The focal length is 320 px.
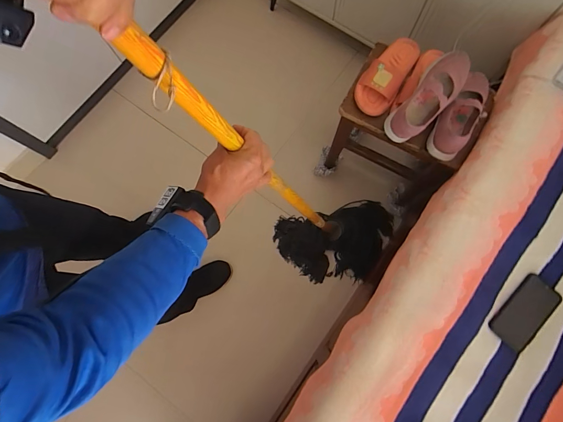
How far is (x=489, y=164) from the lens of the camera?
2.410 feet

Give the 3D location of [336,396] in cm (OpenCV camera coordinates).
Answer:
(11.2, 37.8, 65.7)

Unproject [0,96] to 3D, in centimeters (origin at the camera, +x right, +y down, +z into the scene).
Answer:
(-92.0, -37.6, 105.5)

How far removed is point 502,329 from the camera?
67.1cm

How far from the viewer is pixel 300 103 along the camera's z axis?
64.88 inches

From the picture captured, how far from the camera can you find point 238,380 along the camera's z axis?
46.44 inches

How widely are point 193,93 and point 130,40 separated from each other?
8.5 cm

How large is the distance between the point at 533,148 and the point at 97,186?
1658mm

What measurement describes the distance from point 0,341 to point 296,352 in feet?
3.518

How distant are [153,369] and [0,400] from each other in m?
1.140

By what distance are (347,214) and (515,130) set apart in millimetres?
628

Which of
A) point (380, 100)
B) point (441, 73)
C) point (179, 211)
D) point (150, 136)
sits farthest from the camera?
point (150, 136)

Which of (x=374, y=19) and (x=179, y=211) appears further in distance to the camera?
(x=374, y=19)

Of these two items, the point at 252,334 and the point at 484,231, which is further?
the point at 252,334

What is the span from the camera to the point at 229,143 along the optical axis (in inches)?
16.73

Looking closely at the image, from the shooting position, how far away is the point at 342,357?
2.301ft

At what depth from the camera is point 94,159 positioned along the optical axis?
59.59 inches

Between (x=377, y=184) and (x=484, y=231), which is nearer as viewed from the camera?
(x=484, y=231)

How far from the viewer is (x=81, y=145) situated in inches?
58.30

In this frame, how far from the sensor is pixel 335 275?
121.3cm

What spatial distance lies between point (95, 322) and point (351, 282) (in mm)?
1016

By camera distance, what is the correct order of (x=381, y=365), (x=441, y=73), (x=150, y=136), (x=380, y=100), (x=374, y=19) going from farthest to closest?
(x=150, y=136) > (x=374, y=19) > (x=380, y=100) > (x=441, y=73) > (x=381, y=365)

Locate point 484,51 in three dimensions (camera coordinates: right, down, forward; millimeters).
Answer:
(620, -489, 985)
